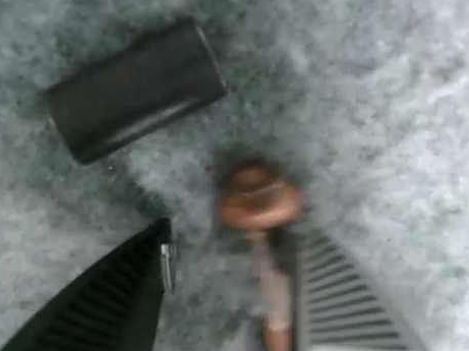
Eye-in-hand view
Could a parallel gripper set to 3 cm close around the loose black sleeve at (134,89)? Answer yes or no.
yes
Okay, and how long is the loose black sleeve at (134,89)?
3.3 cm
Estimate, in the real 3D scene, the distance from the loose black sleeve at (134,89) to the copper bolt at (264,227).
4.5 cm
